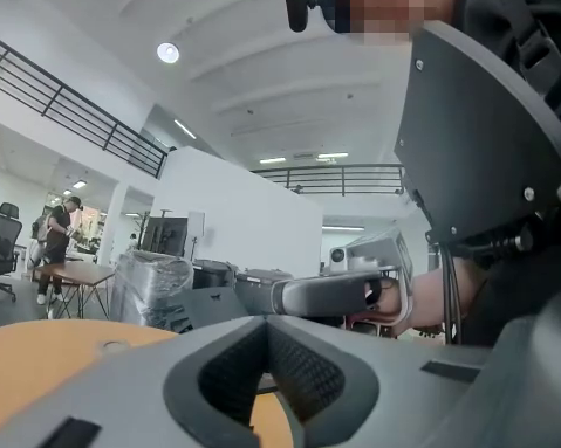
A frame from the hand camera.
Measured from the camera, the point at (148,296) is 1.431 m away.
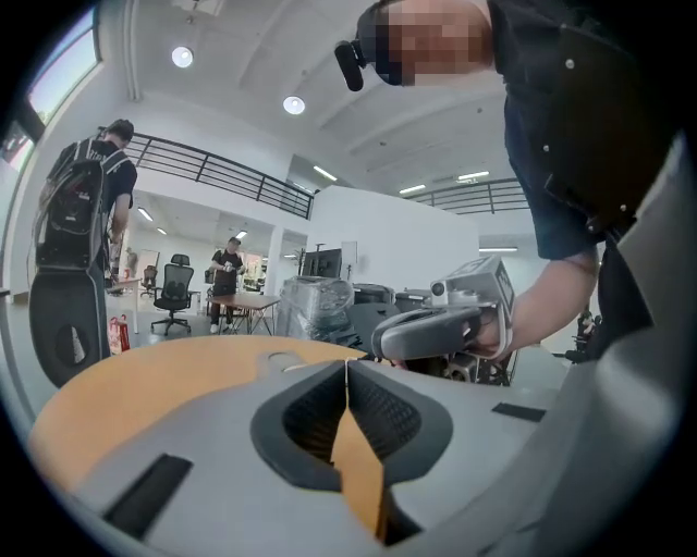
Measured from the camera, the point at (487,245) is 4.365 m away.
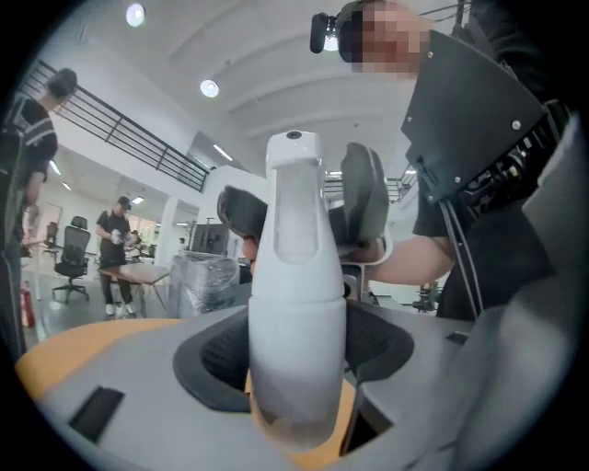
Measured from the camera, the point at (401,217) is 4.394 m away.
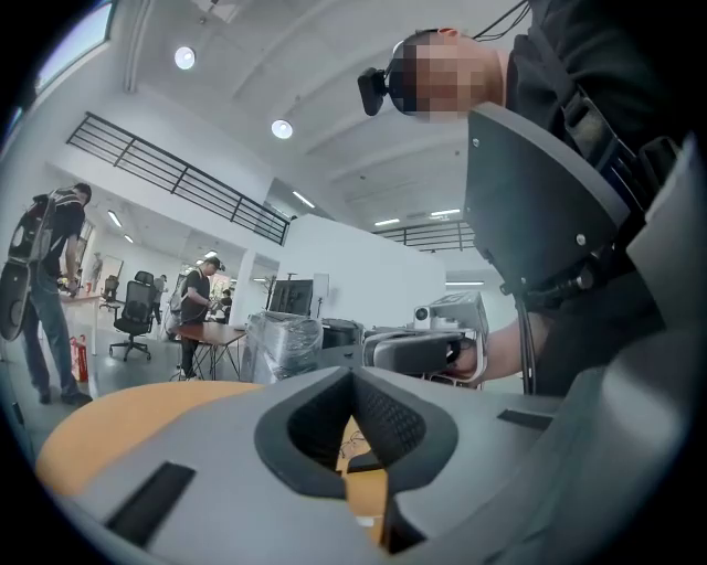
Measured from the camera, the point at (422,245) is 5.637 m away.
